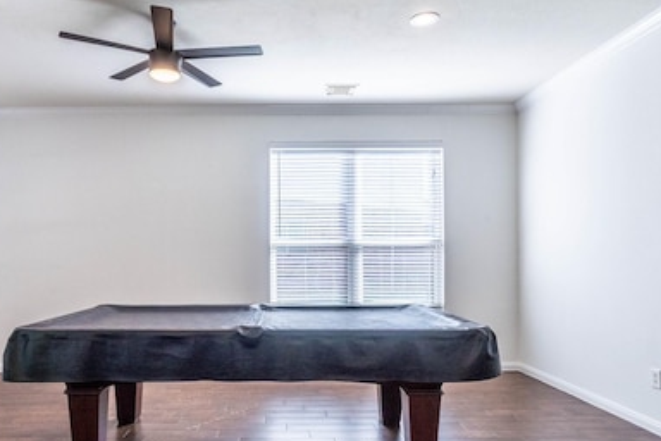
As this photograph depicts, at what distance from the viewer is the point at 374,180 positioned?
189 inches

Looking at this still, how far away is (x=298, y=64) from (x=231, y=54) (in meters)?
1.09

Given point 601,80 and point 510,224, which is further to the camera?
point 510,224

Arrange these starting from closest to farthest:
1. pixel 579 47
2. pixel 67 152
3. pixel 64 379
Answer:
pixel 64 379, pixel 579 47, pixel 67 152

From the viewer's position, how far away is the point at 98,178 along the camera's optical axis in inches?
176

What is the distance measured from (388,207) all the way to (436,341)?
2.59 meters

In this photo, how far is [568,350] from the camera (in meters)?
4.02

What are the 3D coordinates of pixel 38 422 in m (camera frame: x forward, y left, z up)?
(2.89, 1.93, -1.33)

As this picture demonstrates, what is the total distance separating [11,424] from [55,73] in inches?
102

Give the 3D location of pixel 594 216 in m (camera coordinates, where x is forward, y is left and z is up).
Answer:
(3.78, -1.90, 0.01)

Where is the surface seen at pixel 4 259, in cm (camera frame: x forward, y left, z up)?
(429, 315, -37)

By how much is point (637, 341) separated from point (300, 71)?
2988 millimetres

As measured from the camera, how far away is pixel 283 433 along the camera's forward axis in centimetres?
289

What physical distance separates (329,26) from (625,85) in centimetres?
201

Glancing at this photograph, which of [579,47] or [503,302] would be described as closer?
[579,47]

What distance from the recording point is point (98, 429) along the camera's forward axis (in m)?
2.28

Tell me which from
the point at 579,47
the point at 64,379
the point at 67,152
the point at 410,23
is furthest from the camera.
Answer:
the point at 67,152

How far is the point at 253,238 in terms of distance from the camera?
15.1ft

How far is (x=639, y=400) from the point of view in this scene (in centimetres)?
324

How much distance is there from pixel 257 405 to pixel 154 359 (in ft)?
4.89

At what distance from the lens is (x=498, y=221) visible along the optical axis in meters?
4.90

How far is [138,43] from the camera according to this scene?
317 centimetres

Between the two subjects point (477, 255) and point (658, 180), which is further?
point (477, 255)
